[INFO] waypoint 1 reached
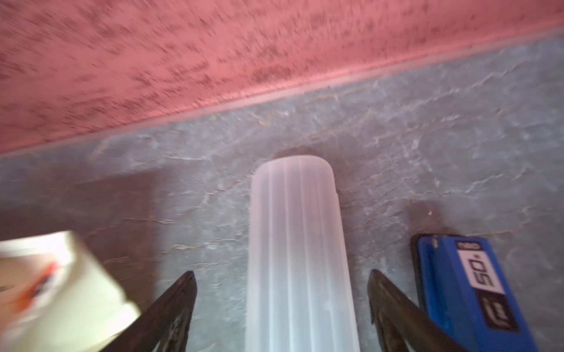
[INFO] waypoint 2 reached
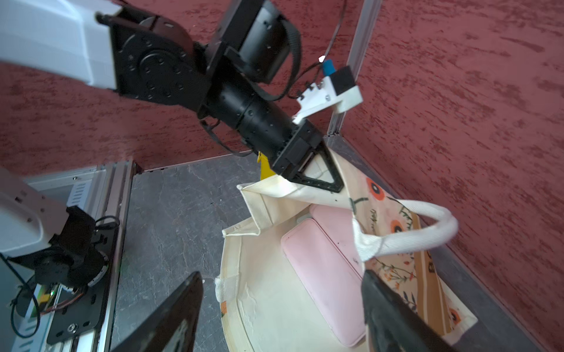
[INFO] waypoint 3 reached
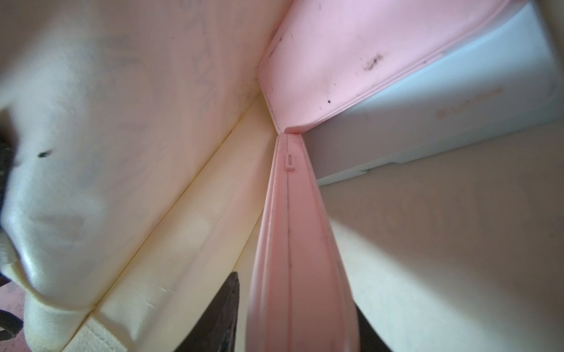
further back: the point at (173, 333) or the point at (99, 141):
the point at (173, 333)
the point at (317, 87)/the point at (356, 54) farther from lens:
the point at (317, 87)
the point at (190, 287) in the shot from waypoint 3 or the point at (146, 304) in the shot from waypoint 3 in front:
the point at (146, 304) in the shot from waypoint 3
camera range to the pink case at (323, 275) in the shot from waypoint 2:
14.7 inches
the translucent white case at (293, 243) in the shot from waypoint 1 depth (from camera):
6.1 inches
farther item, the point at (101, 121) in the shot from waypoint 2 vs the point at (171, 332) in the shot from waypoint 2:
the point at (101, 121) in the shot from waypoint 2
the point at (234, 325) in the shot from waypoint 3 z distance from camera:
3.3 inches
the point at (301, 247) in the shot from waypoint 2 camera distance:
15.9 inches
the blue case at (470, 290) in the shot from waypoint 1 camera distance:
4.1 inches
